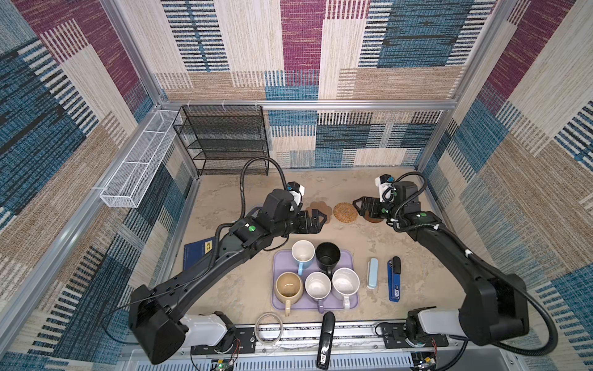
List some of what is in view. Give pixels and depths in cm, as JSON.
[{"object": "black mug", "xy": [328, 253], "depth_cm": 87.2}, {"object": "beige ceramic mug", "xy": [289, 286], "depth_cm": 85.0}, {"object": "black wire mesh shelf", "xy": [220, 140], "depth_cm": 112.1}, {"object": "black barcode scanner", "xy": [328, 323], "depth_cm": 72.9}, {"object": "white coiled cable", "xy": [264, 313], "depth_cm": 78.8}, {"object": "white mug lilac handle", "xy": [318, 284], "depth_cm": 83.6}]
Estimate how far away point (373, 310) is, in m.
0.807
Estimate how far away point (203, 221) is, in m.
1.042
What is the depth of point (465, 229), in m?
0.949
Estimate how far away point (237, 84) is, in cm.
90.3
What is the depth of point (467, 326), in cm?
45.9
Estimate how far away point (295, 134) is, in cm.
110.5
